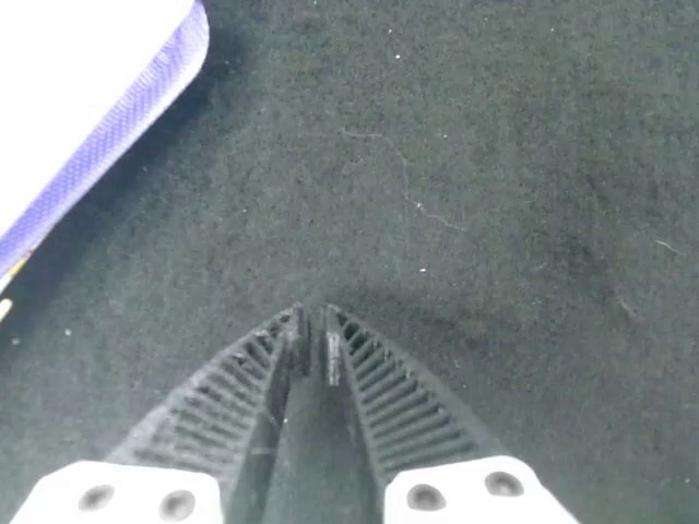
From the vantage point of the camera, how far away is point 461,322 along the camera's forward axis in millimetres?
154

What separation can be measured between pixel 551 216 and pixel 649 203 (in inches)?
1.35

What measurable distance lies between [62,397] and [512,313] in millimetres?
137

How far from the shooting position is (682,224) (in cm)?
16.5

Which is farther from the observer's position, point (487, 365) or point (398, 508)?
point (487, 365)

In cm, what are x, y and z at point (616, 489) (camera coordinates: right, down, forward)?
(7.8, 6.9, 14.9)

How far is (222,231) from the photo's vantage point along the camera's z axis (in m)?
0.15

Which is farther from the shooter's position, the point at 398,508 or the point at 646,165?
the point at 646,165

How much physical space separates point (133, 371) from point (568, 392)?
13.2 centimetres

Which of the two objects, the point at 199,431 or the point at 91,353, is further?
the point at 91,353

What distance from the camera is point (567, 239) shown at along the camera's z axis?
0.531 ft

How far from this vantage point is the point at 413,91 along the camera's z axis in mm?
163

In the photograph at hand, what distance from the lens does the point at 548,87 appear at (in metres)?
0.17

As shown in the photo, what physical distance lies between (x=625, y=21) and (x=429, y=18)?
0.07 metres

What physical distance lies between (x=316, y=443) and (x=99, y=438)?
0.06 metres

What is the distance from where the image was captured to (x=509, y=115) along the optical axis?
16.4 cm

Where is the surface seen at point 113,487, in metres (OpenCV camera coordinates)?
(-0.037, 0.034, 0.074)

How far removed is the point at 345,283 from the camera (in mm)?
155

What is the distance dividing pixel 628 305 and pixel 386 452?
0.11 m

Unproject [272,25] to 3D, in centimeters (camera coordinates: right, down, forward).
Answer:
(-2.8, -7.8, 16.3)

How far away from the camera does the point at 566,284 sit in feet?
0.52
